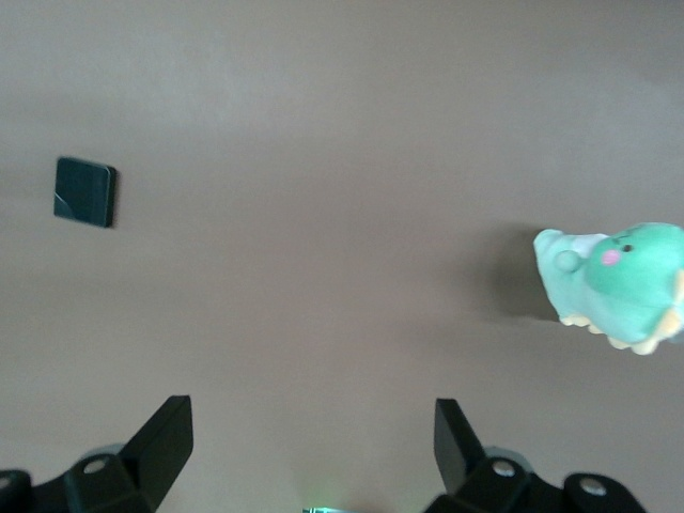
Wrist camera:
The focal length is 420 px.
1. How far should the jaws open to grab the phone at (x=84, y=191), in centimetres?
7.8
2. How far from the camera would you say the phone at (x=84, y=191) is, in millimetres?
549
